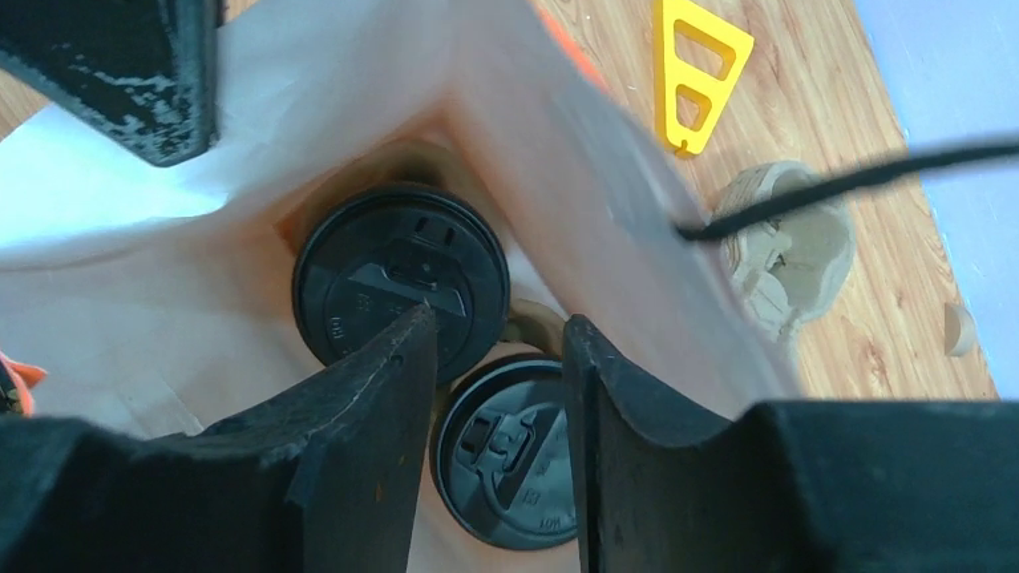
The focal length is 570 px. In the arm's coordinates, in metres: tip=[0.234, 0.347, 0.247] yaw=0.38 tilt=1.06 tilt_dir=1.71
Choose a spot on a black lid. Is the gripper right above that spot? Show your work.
Black lid: at (403, 250)
Going straight down, the gripper lands at: (368, 324)
Gap right in the image: about -0.011 m (as if seen from straight overhead; perspective puts the point's pixel right of the landing spot)
Gap up in the image: about 0.027 m
Image right, in the arm's axes = (cos(yaw), sin(yaw)) = (cos(0.38), sin(0.38)) = (0.929, 0.371)
Image up, in the arm's axes = (-sin(yaw), cos(yaw)) = (-0.371, 0.929)
Move = gap right * image right + gap up * image up = -0.011 * (0.929, 0.371) + 0.027 * (-0.371, 0.929) = (-0.020, 0.021) m
Goal = tip + move = (0.234, 0.347) + (-0.020, 0.021) = (0.214, 0.368) m
Length of the move = sqrt((-0.020)^2 + 0.021^2) = 0.029 m
Lined up (within 0.02 m)? 0.029 >= 0.02, so no
